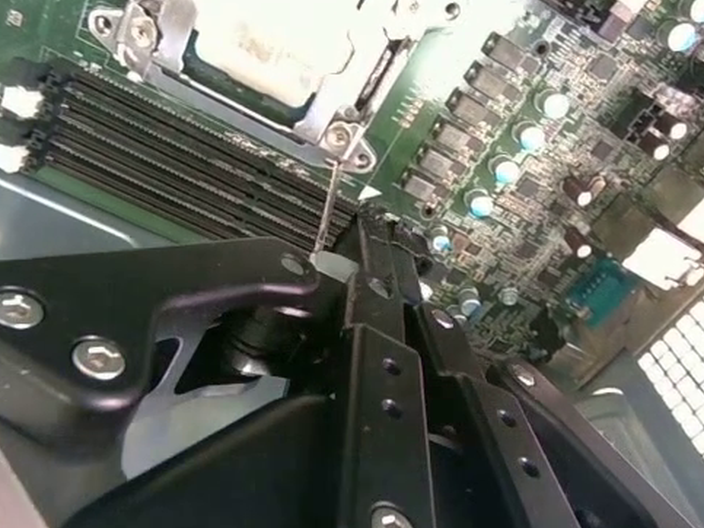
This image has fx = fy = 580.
I'm trying to tell which is farther from the camera, the spot at (77, 171) or the spot at (51, 447).
A. the spot at (51, 447)
B. the spot at (77, 171)
=> B
Next, the distance between the spot at (334, 75) and the spot at (274, 403).
A. 27.8 cm
B. 12.9 cm
C. 60.0 cm
D. 6.0 cm
=> B
If I'm looking through this camera, how far away is the spot at (249, 57)?
A. 10.5 cm
B. 18.0 cm
=> B
At what distance from the camera does the spot at (611, 391) appear?
A. 14.4 cm
B. 21.3 cm
=> B
